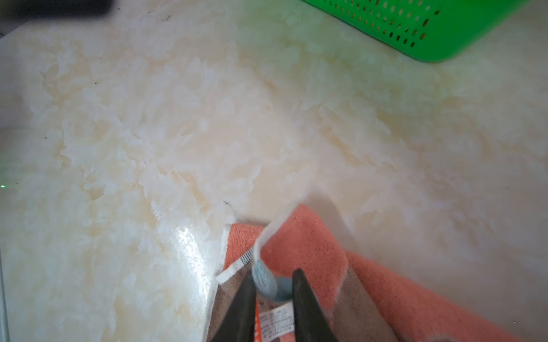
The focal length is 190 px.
> Which side of the frame, left or right, holds the towel at pixel x=377, y=307?
right
> If this photo were flipped vertically, which side would the towel at pixel x=377, y=307 be on, right or left?
right
